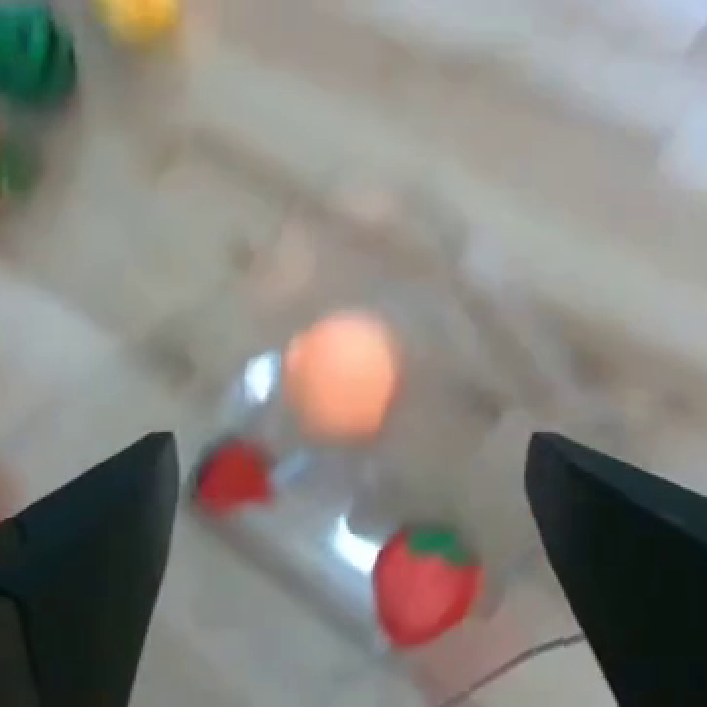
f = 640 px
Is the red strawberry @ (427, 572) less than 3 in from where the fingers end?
no
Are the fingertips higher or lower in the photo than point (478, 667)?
higher
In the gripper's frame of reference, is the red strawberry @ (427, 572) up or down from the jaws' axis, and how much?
down by 4.5 in
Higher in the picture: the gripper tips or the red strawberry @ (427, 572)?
the gripper tips
